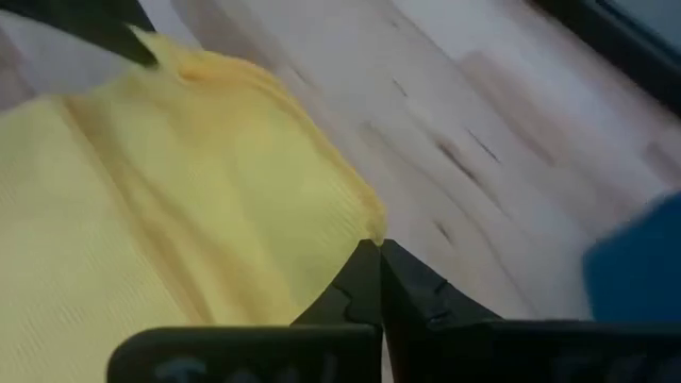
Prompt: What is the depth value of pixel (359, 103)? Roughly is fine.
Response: 21 cm.

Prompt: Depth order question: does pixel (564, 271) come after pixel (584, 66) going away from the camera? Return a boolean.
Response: False

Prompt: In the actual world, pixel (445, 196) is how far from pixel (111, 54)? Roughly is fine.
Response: 22 cm.

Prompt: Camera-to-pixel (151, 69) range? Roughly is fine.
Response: 19 cm.

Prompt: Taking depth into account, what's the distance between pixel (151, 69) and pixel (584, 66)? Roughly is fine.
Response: 28 cm.

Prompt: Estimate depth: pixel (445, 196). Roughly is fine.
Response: 19 cm.

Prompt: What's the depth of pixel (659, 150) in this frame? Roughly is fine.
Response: 21 cm.

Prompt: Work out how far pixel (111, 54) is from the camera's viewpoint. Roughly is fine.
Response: 21 cm.

